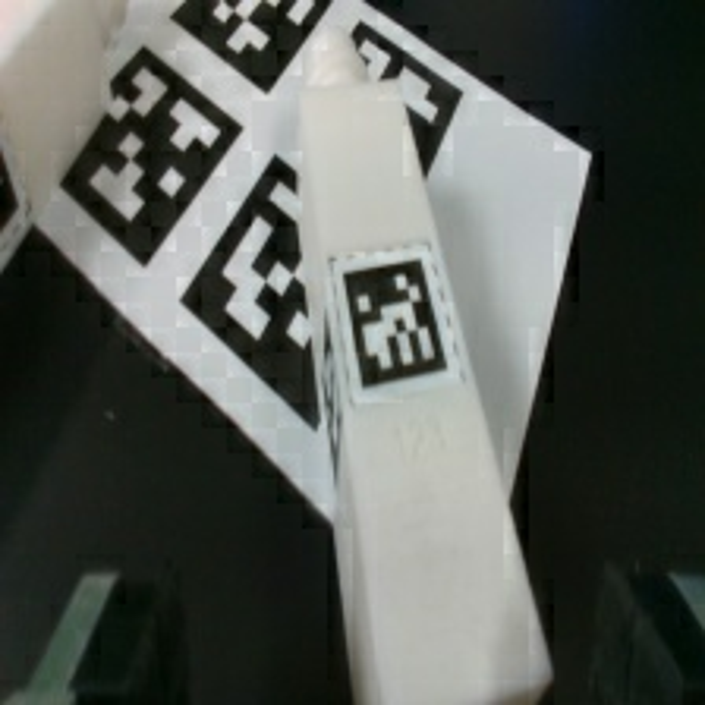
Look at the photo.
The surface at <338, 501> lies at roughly 11.8 centimeters from the camera.
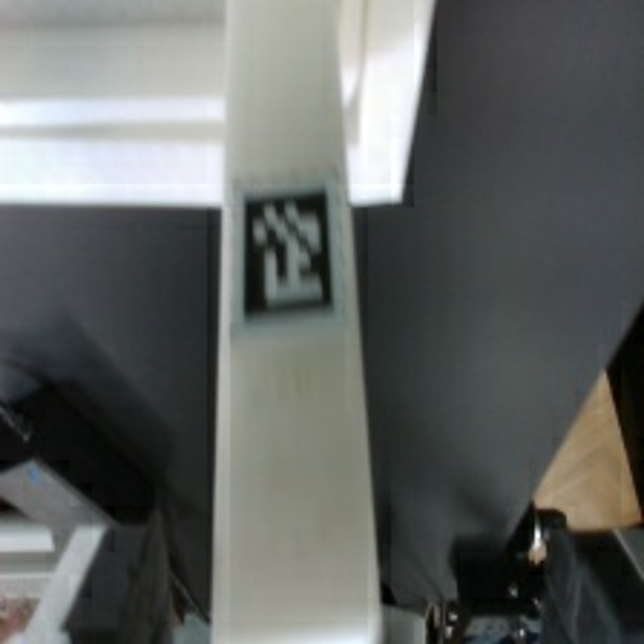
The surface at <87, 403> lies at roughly 33.0 centimeters from the camera.
